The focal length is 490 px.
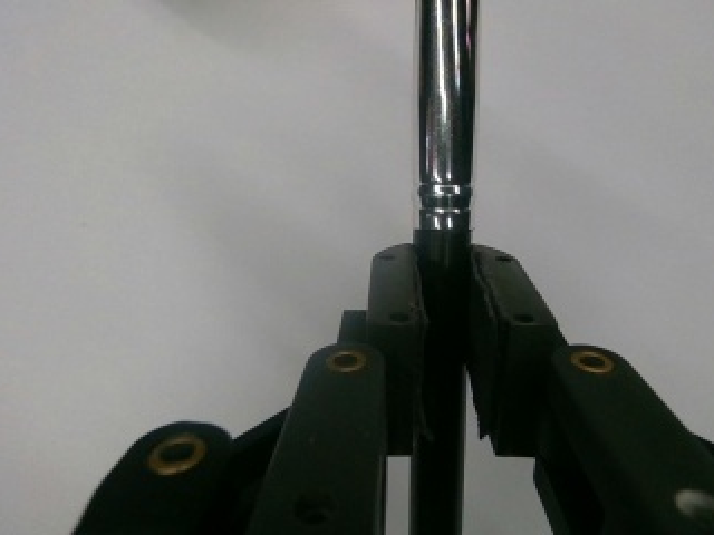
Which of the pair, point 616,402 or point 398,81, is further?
point 398,81

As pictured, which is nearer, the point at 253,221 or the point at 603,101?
the point at 253,221

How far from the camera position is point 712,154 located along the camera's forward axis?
19.8 centimetres

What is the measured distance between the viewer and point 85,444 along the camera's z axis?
15.5 cm

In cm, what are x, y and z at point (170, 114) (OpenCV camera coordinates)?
(-7.7, -6.4, 21.0)

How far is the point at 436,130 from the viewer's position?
79 mm

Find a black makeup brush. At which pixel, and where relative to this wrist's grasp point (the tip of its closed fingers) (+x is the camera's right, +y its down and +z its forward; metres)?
[445, 110], offset (-0.004, -0.032, -0.033)

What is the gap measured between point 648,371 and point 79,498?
184 mm

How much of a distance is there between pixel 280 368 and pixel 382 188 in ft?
0.262

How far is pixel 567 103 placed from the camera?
0.692 ft

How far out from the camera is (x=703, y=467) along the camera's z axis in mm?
47

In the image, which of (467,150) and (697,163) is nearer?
(467,150)

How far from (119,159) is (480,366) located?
177mm

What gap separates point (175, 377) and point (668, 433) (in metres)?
0.146

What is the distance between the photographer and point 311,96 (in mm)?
213

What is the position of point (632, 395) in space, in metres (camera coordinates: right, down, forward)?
(0.035, 0.016, 0.059)

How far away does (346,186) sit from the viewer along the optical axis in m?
0.193

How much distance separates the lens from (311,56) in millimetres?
224
